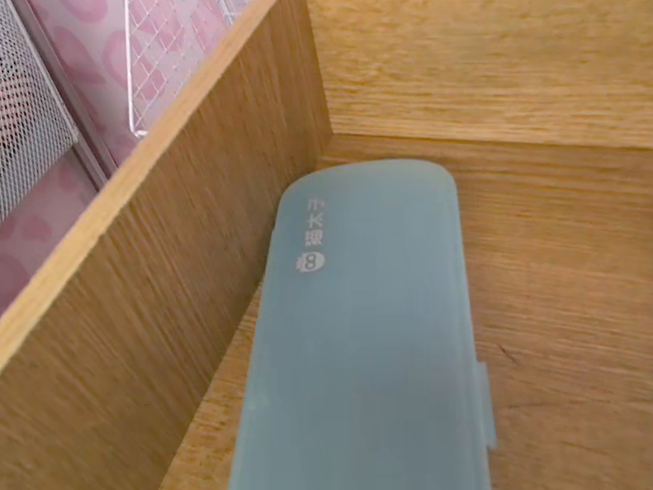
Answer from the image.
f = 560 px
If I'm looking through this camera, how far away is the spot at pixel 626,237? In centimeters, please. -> Looks like 21.1 cm.
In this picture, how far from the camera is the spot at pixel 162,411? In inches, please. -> Roughly 6.9 in from the viewpoint.
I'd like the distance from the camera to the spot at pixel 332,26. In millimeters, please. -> The camera is 250 mm from the spot at pixel 332,26.
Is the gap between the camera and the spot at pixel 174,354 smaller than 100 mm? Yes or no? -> No
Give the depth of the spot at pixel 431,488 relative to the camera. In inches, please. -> That's 5.7 in.
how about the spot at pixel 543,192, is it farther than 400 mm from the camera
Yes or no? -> No
